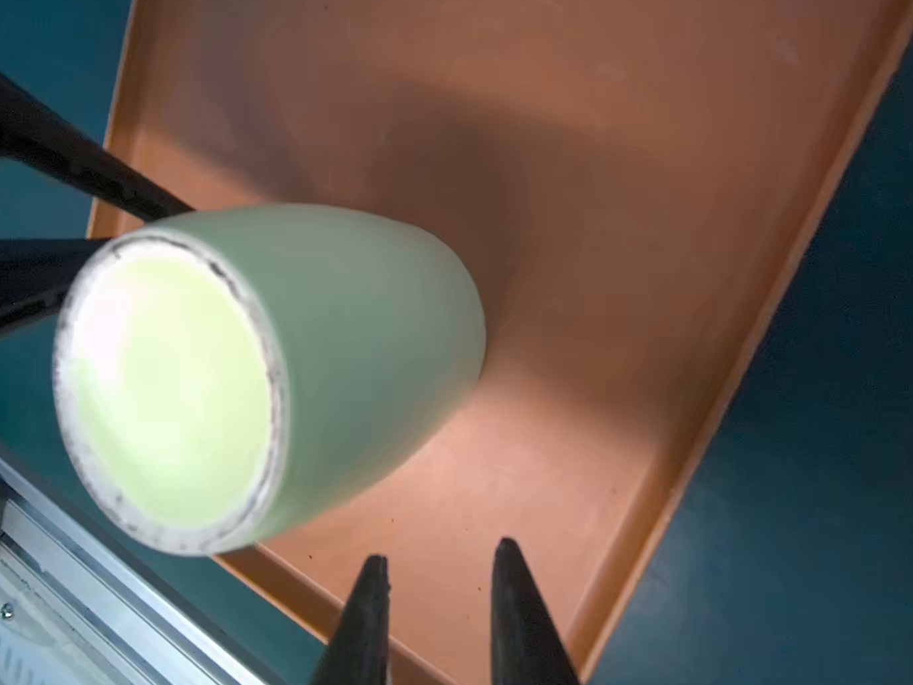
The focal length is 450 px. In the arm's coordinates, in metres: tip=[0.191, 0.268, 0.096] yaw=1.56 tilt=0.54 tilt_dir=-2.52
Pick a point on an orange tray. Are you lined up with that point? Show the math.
Orange tray: pixel (611, 115)
Going straight down, the gripper lands at: (488, 460)
Error right in the image: about 0.041 m
Error up in the image: about 0.115 m
Image right, in the arm's axes = (cos(yaw), sin(yaw)) = (cos(1.56), sin(1.56)) = (0.011, 1.000)
Image up, in the arm's axes = (-sin(yaw), cos(yaw)) = (-1.000, 0.011)
Move = error right * image right + error up * image up = 0.041 * (0.011, 1.000) + 0.115 * (-1.000, 0.011) = (-0.115, 0.042) m
New position = tip + move = (0.191, 0.268) + (-0.115, 0.042) = (0.076, 0.310) m
Length of the move = sqrt((-0.115)^2 + 0.042^2) = 0.122 m
Lined up (within 0.02 m)? 0.122 >= 0.02, so no
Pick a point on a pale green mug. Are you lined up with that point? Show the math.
Pale green mug: pixel (194, 415)
Going straight down, the gripper lands at: (488, 460)
Error right in the image: about -0.039 m
Error up in the image: about 0.034 m
Image right, in the arm's axes = (cos(yaw), sin(yaw)) = (cos(1.56), sin(1.56)) = (0.011, 1.000)
Image up, in the arm's axes = (-sin(yaw), cos(yaw)) = (-1.000, 0.011)
Move = error right * image right + error up * image up = -0.039 * (0.011, 1.000) + 0.034 * (-1.000, 0.011) = (-0.034, -0.039) m
New position = tip + move = (0.191, 0.268) + (-0.034, -0.039) = (0.157, 0.229) m
Length of the move = sqrt((-0.034)^2 + (-0.039)^2) = 0.052 m
Lined up (within 0.02 m)? 0.052 >= 0.02, so no
